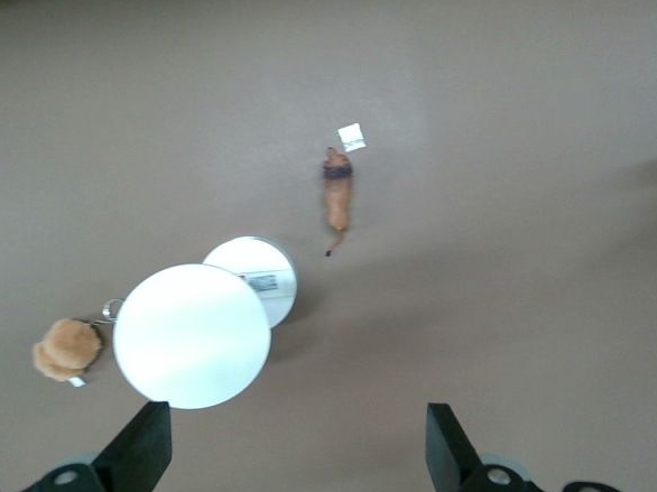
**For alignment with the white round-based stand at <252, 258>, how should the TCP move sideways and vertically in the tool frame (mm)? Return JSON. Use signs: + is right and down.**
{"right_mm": -80, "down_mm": -20}

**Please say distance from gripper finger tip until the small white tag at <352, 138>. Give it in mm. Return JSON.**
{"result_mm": 428}

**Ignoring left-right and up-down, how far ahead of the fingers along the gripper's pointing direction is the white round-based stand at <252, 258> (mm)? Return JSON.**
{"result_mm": 361}

